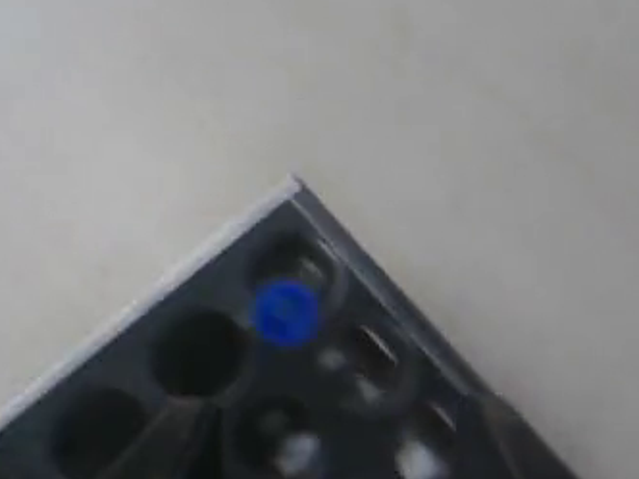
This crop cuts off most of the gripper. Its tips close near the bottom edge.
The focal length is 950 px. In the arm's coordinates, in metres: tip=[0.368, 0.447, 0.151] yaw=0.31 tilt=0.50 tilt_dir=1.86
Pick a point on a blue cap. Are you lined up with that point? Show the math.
Blue cap: pixel (285, 308)
Going straight down, the gripper lands at: (330, 420)
Error right in the image ≈ -0.009 m
Error up in the image ≈ 0.022 m
Image right, in the arm's axes = (cos(yaw), sin(yaw)) = (cos(0.31), sin(0.31)) = (0.952, 0.305)
Image up, in the arm's axes = (-sin(yaw), cos(yaw)) = (-0.305, 0.952)
Move = error right × image right + error up × image up = -0.009 × (0.952, 0.305) + 0.022 × (-0.305, 0.952) = (-0.015, 0.018) m
New position = tip + move = (0.368, 0.447) + (-0.015, 0.018) = (0.353, 0.465) m
Length of the move = √((-0.015)² + 0.018²) = 0.023 m
Lined up (within 0.02 m)? 0.023 ≥ 0.02, so no
